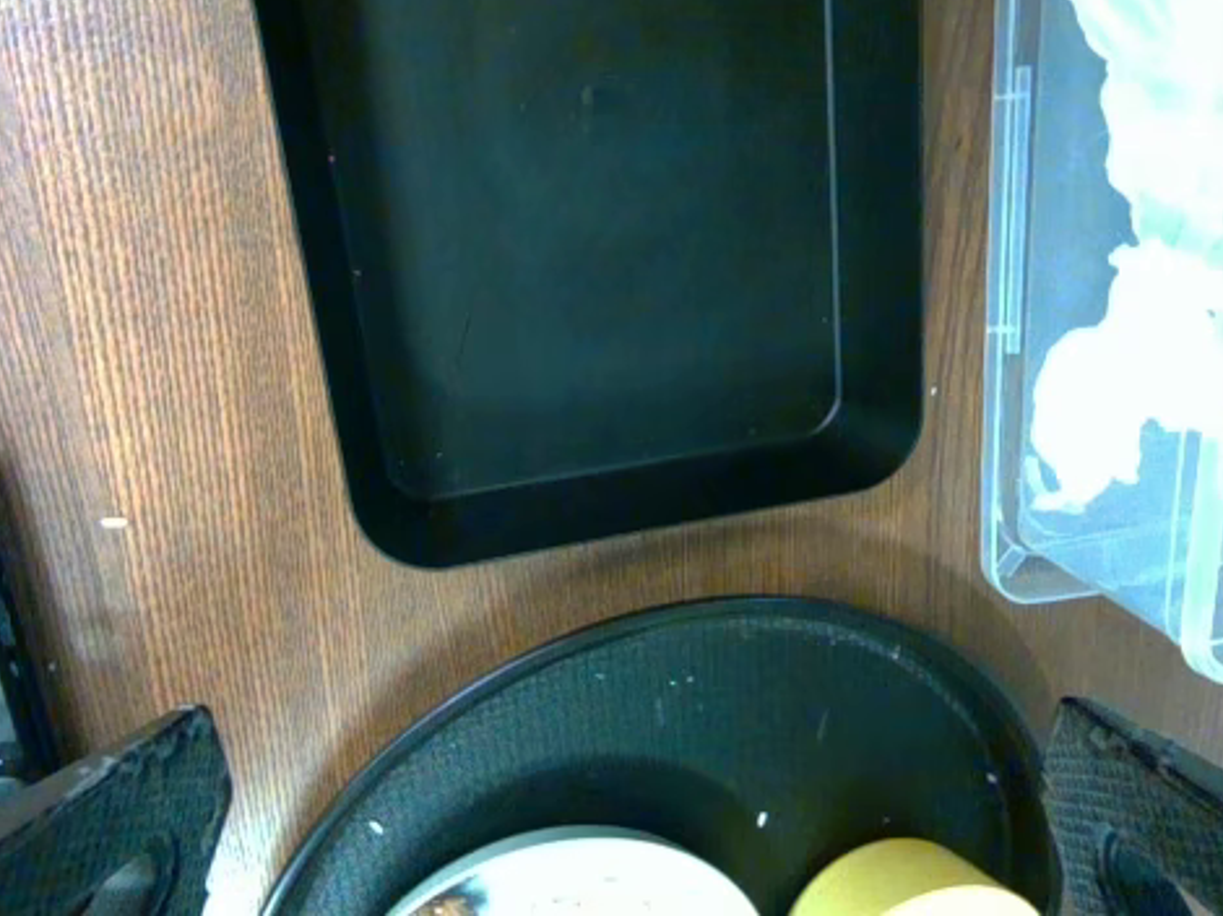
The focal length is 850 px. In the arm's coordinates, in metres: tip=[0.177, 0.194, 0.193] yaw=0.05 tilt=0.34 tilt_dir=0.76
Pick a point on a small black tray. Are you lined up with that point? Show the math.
Small black tray: at (602, 160)
Going straight down, the gripper lands at: (482, 411)
Offset right in the image ~ 0.042 m
Offset up in the image ~ 0.084 m
Image right, in the arm's axes = (cos(yaw), sin(yaw)) = (cos(0.05), sin(0.05)) = (0.999, 0.050)
Image up, in the arm's axes = (-sin(yaw), cos(yaw)) = (-0.050, 0.999)
Move = offset right * image right + offset up * image up = 0.042 * (0.999, 0.050) + 0.084 * (-0.050, 0.999) = (0.038, 0.086) m
New position = tip + move = (0.177, 0.194) + (0.038, 0.086) = (0.215, 0.280) m
Distance to move = sqrt(0.038**2 + 0.086**2) = 0.094 m
Lined up (within 0.02 m)? 0.094 >= 0.02, so no
